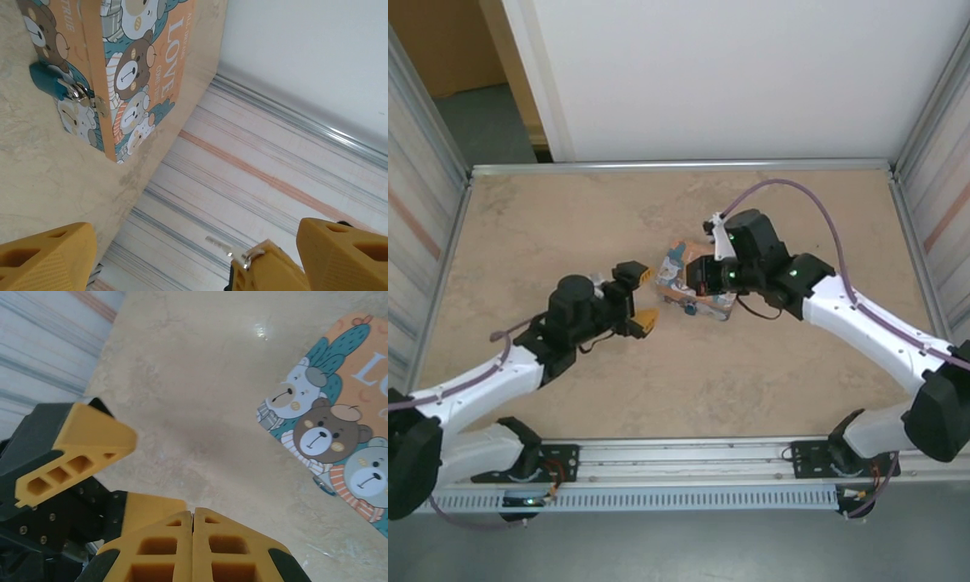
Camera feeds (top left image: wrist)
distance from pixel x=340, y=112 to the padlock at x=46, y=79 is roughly 0.882 meters
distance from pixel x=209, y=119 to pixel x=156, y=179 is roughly 0.275 meters
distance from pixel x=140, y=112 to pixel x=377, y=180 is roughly 0.874 meters
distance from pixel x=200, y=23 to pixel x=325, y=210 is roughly 0.674 meters
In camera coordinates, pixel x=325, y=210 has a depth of 0.749 meters.
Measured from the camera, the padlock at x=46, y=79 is 0.184 meters away.
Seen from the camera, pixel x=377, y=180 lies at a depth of 0.776 meters.
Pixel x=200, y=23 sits 0.465 meters from the camera.
